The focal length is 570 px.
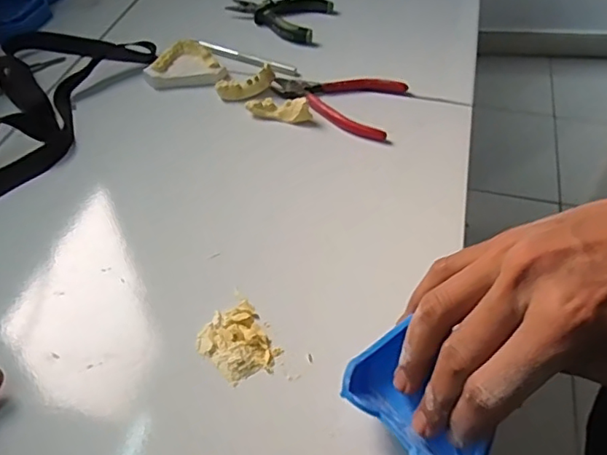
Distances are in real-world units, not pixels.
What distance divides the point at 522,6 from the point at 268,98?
1.75 metres

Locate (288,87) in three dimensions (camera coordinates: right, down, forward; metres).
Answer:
(-0.014, -0.131, 0.533)

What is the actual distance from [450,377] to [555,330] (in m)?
0.06

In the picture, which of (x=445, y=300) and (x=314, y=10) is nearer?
(x=445, y=300)

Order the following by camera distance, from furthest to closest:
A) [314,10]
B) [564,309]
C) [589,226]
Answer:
[314,10] → [589,226] → [564,309]

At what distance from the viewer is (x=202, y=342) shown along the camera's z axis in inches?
14.10

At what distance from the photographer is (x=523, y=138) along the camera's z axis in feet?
5.71

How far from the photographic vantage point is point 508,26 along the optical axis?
202.4 cm

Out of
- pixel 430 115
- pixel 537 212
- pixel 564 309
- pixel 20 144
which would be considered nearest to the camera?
pixel 564 309

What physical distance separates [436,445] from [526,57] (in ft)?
6.14

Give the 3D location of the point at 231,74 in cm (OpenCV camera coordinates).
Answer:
(-7.2, -15.2, 56.4)

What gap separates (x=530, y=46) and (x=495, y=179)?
47.7 cm

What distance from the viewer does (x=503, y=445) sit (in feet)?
3.43

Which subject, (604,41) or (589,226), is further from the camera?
(604,41)

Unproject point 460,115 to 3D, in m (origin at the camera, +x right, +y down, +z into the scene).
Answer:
(0.143, -0.102, 0.521)

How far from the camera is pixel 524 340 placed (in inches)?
9.65

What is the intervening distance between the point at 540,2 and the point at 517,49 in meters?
0.18

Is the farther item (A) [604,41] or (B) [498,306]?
(A) [604,41]

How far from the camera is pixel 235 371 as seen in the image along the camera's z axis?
13.62 inches

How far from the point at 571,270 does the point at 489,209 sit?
137.5 cm

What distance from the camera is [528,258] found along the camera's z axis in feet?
0.82

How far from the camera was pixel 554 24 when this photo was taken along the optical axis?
1938 mm

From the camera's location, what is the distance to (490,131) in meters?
1.80
